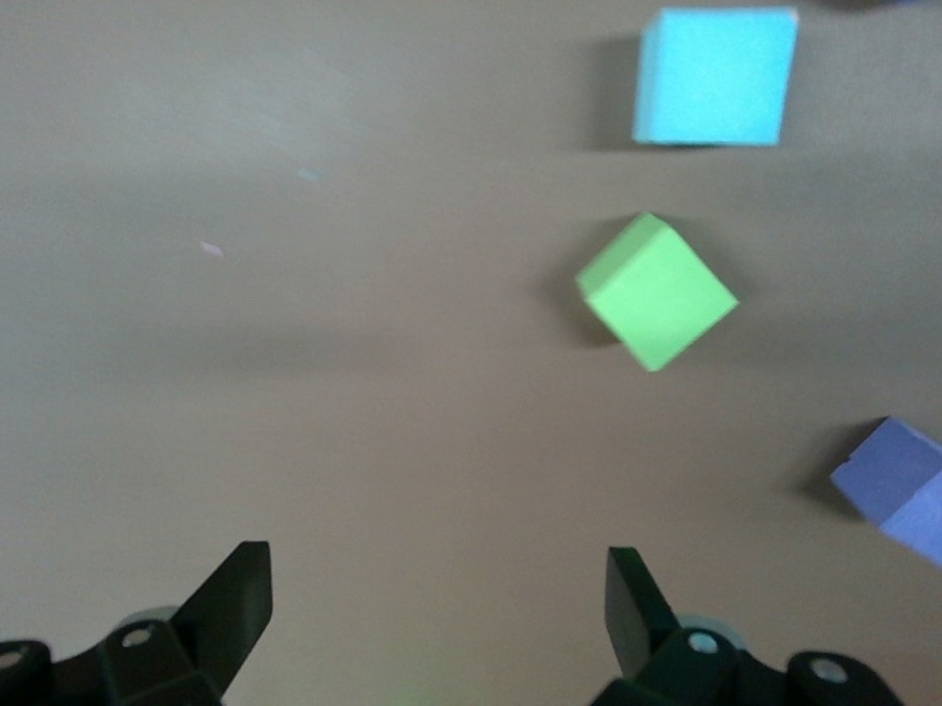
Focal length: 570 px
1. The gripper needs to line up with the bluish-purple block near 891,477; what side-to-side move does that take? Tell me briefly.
Roughly 28.0 cm to the right.
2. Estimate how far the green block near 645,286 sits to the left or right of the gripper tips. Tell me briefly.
Best guess: 10.4 cm to the right.
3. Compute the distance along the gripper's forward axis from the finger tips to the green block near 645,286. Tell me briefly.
About 16.0 cm along the axis.
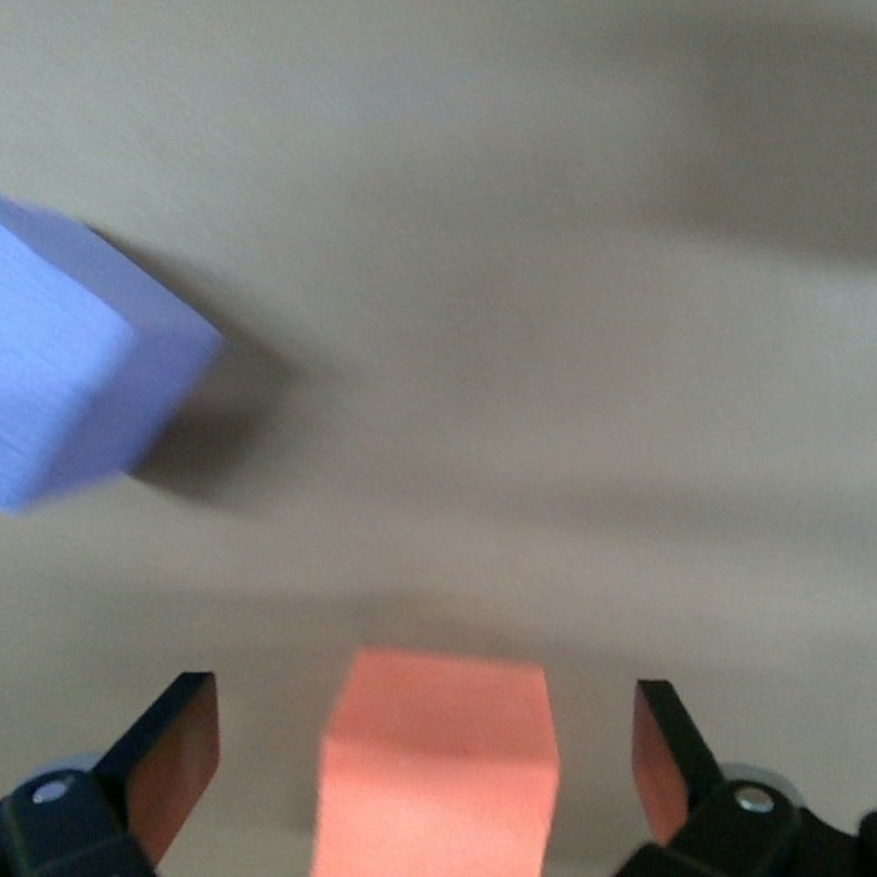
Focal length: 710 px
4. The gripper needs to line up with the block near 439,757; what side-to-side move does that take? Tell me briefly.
Roughly 0.2 cm to the right.
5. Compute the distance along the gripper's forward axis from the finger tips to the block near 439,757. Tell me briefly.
About 1.6 cm along the axis.
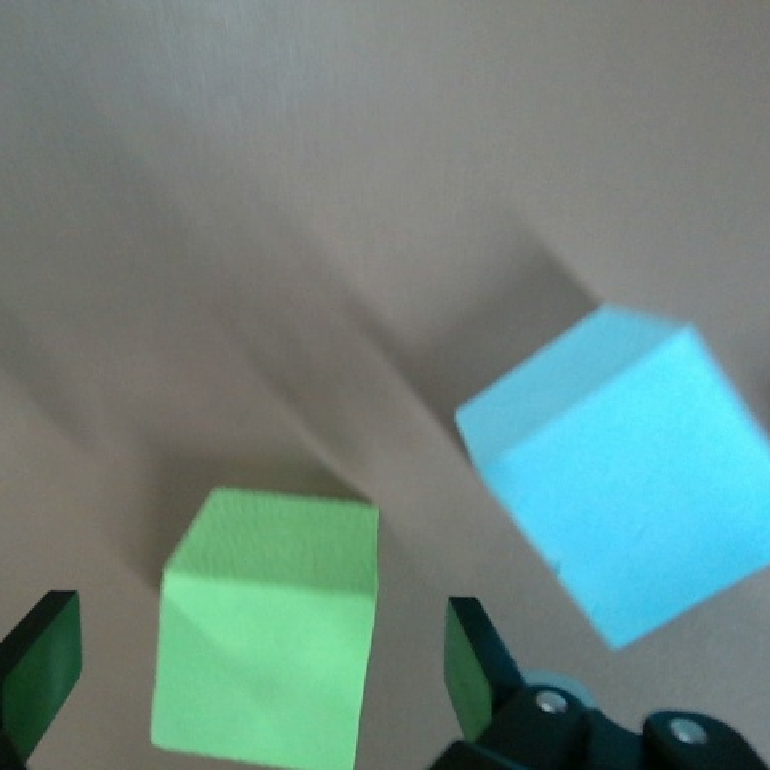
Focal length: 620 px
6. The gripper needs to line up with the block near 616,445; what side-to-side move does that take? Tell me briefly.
Roughly 8.6 cm to the right.
